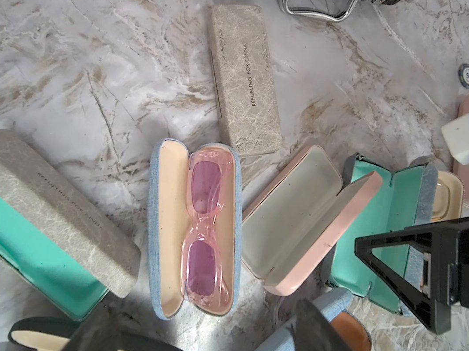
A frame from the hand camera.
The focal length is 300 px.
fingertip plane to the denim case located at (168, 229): 17.1 cm.
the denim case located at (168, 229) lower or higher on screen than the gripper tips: Higher.
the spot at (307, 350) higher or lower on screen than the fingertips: Lower.
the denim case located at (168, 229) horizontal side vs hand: Left.
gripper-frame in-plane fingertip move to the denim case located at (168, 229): Left 3.8 cm, down 11.7 cm.
